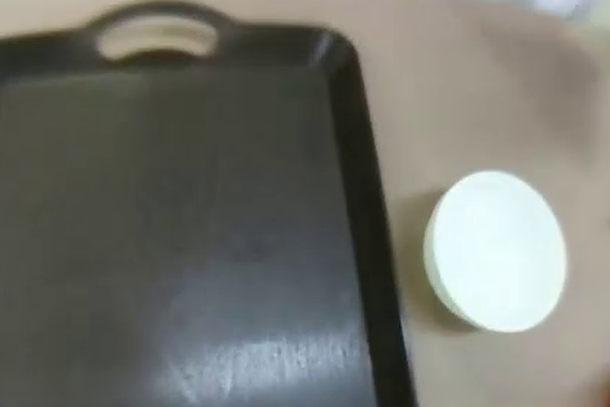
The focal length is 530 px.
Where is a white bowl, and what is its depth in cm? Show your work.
Position in the image: (495, 252)
Endpoints: (495, 170), (495, 331)
Span in pixels = 331 - 170 = 161 px
True span ~ 9.9 cm
Distance from the camera = focal length * true span / span in pixels = 530 * 9.9 / 161 = 32.6 cm
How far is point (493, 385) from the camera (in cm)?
36.3
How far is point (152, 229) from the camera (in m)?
0.311
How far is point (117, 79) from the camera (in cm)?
31.6
